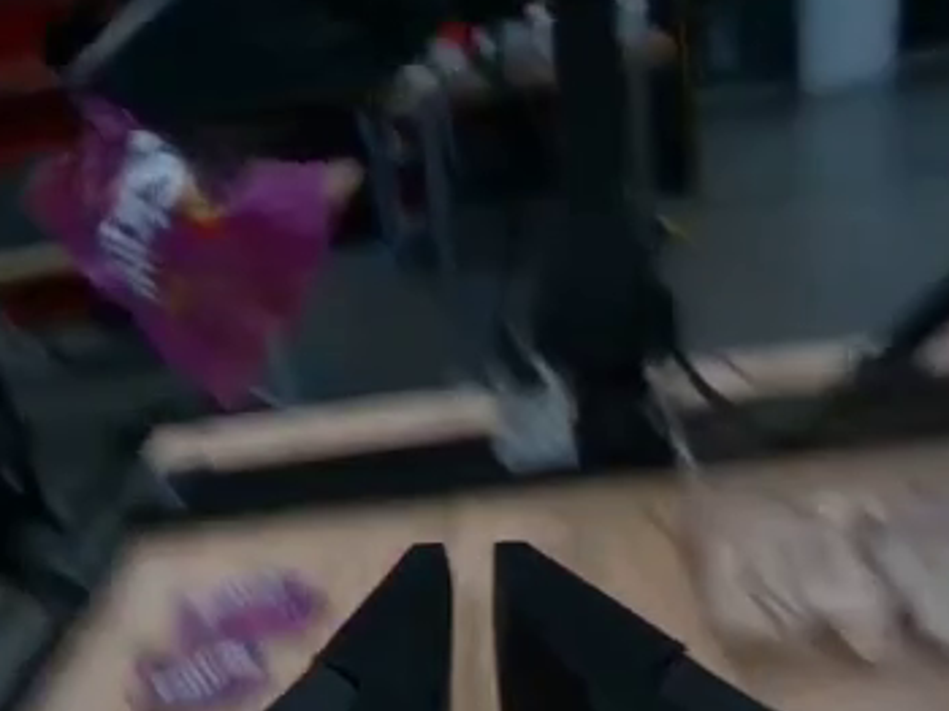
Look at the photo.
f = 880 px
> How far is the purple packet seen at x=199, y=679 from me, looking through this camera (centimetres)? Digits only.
49.6
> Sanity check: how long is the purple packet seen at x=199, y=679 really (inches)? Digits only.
3.0
